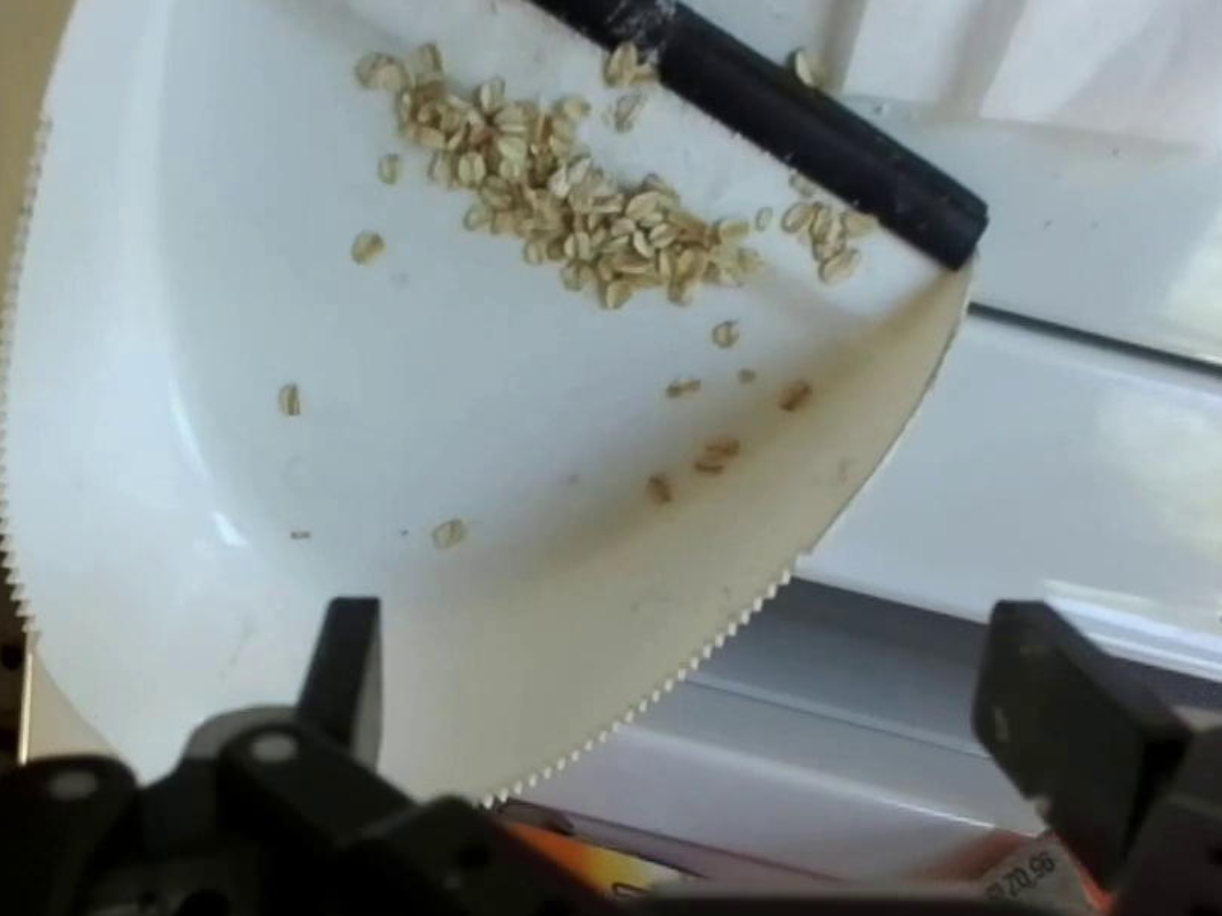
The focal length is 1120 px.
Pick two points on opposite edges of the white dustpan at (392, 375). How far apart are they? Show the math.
True size ≈ 21.6 cm
Opposite edges: (1, 356), (918, 402)
Size in pixels = √((918 − 1)² + (402 − 356)²) = 918 px
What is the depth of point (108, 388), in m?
0.286
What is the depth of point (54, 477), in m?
0.272
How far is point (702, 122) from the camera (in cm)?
26.8
